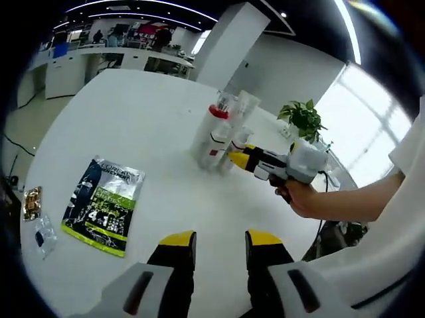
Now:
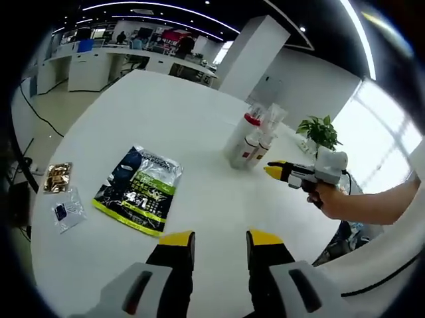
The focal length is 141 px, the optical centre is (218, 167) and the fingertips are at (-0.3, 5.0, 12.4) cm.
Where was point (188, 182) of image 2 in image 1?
[150, 191]
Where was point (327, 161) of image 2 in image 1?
[303, 160]
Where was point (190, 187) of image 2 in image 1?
[152, 197]
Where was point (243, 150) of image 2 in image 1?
[209, 148]
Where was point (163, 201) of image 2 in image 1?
[123, 217]
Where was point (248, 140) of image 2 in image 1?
[213, 136]
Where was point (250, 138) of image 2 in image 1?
[215, 133]
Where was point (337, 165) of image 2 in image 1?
[314, 166]
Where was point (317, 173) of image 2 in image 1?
[290, 169]
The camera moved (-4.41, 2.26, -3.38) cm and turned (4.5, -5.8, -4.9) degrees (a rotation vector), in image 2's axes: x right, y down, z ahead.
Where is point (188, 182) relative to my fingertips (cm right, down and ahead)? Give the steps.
Match in image 1: (150, 191)
Lens distortion: too large to triangulate
Depth ~ 26.1 cm
Right of the camera = (x - centre x) * depth / focal length = (188 - 218) * 26.1 / 141 = -5.6 cm
Down from the camera = (y - centre y) * depth / focal length = (182 - 167) * 26.1 / 141 = 2.8 cm
From the fingertips = (right, down, depth) - fingertips = (-5.6, 2.8, 26.1) - (-0.3, 5.0, 12.4) = (-5.3, -2.2, 13.7) cm
Would closing now pinch that exact spot? no
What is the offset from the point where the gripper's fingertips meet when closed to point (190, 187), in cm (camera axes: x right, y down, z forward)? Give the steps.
Match in image 1: (152, 197)
Lens distortion: too large to triangulate
Depth ~ 25.5 cm
Right of the camera ~ -5.3 cm
Down from the camera ~ 3.7 cm
From the fingertips = (right, down, depth) - fingertips = (-5.3, 3.7, 25.5) - (-0.3, 5.0, 12.4) = (-5.0, -1.3, 13.1) cm
Would closing now pinch that exact spot? no
